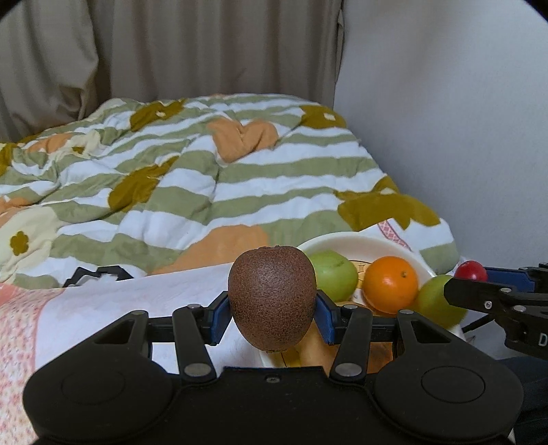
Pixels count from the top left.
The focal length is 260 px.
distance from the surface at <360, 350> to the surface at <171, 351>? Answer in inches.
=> 7.3 in
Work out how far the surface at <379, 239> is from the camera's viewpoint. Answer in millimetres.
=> 262 mm
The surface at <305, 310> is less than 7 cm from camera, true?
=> nope
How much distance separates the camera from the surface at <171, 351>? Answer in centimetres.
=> 20.0 cm
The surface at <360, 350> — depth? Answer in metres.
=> 0.072 m
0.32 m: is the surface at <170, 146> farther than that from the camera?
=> yep
